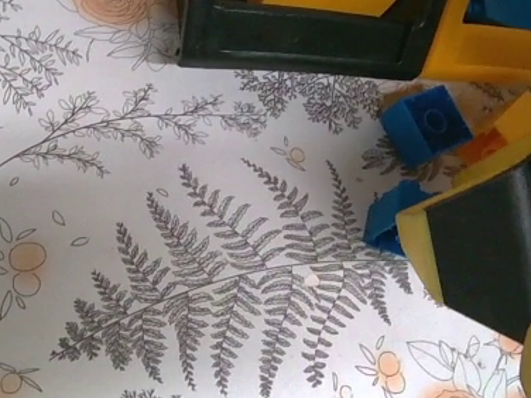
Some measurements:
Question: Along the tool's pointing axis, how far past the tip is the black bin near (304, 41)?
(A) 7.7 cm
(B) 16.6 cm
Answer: B

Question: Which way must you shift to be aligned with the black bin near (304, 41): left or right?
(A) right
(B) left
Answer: A

